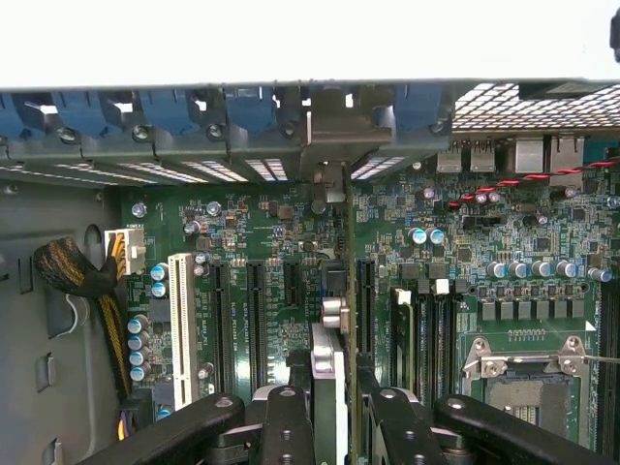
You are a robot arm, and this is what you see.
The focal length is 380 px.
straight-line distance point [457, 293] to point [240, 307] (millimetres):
121
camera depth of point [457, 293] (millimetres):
205
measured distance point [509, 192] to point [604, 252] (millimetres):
68
